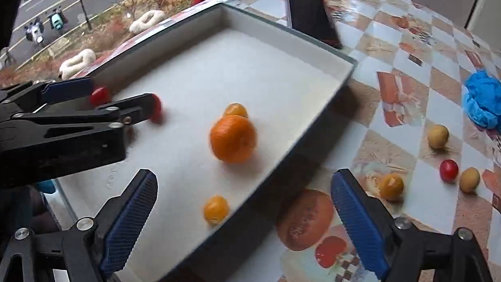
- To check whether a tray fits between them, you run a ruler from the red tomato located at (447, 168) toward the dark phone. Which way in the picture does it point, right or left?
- Left.
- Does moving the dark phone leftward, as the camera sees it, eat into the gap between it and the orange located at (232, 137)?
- Yes.
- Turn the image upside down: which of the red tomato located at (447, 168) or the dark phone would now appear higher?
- The red tomato.
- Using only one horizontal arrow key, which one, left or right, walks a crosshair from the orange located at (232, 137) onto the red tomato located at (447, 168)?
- Right.
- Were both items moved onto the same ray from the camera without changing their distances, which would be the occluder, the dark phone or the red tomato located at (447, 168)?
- The red tomato.
